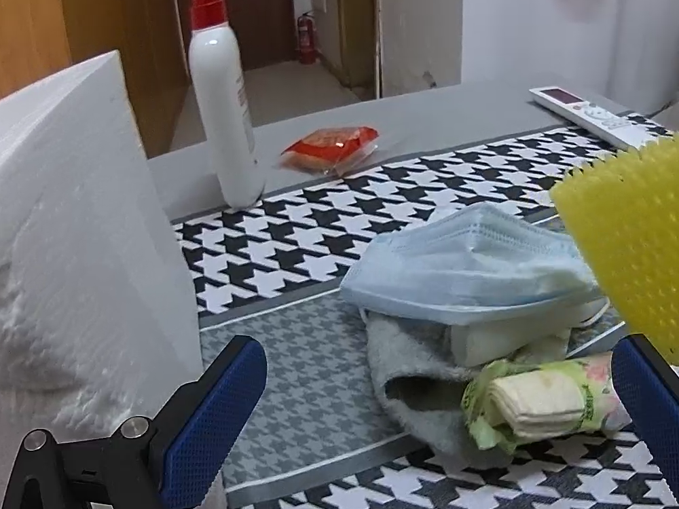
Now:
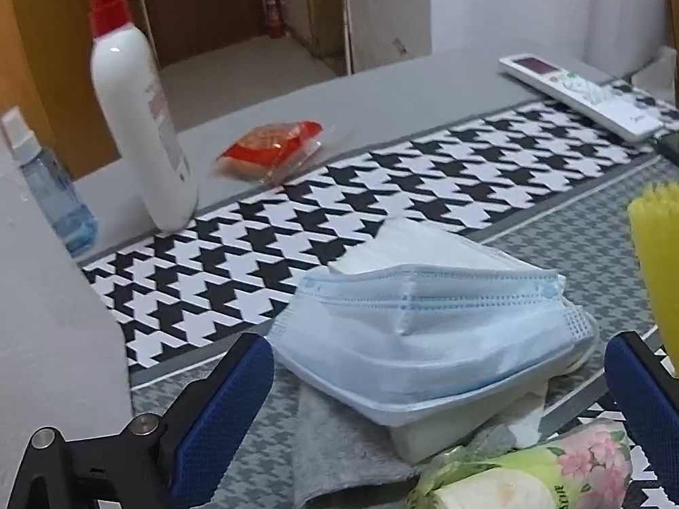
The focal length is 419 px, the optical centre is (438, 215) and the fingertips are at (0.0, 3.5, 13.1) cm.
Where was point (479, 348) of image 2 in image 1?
[524, 272]
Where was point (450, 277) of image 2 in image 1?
[506, 220]
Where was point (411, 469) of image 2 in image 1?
[466, 372]
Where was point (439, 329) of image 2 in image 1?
[497, 254]
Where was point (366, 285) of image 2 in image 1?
[437, 228]
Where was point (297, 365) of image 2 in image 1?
[374, 295]
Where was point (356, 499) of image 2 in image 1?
[421, 397]
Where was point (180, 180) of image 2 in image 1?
[253, 164]
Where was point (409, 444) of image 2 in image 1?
[467, 348]
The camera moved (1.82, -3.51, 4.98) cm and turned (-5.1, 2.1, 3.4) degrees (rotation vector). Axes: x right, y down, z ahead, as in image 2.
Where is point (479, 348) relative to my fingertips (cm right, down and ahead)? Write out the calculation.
Same point in image 1: (524, 272)
Lens distortion: small
With the camera's turn undone = (524, 272) rotated by (5.1, -2.1, -3.4) degrees = (510, 229)
Shift in y = 229 - 348 = -119 px
Pixels from centre = 229 - 215 = 14 px
Depth = (focal length · move down - pixels from centre · move ahead) / shift = (419 · (-3.51) - 14 · 4.98) / (-119) = (-1470.69 - 69.72) / (-119) = -1540.41 / (-119) = 12.9 cm
Right of the camera ≈ 1.3 cm
Down from the camera ≈ 4.3 cm
Offset = (right, down, depth) - fingertips = (1.3, 4.3, 12.9) - (0.0, 3.5, 13.1) = (1.3, 0.8, -0.2) cm
Between the fingers? yes
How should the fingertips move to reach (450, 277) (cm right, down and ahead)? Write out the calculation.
Same point in image 1: (506, 220)
Lens distortion: small
With the camera's turn undone = (506, 220) rotated by (5.1, -2.1, -3.4) degrees = (490, 179)
Shift in y = 179 - 277 = -98 px
Pixels from centre = 179 - 215 = -36 px
Depth = (focal length · move down - pixels from centre · move ahead) / shift = (419 · (-3.51) - (-36) · 4.98) / (-98) = (-1470.69 - (-179.28)) / (-98) = -1291.41 / (-98) = 13.2 cm
Right of the camera = (x - centre x) · depth / focal length = (450 - 438) · 13.2 / 419 = 0.4 cm
Down from the camera = (y - centre y) · depth / focal length = (277 - 215) · 13.2 / 419 = 2.0 cm
Offset = (right, down, depth) - fingertips = (0.4, 2.0, 13.2) - (0.0, 3.5, 13.1) = (0.4, -1.5, 0.1) cm
Between the fingers? maybe
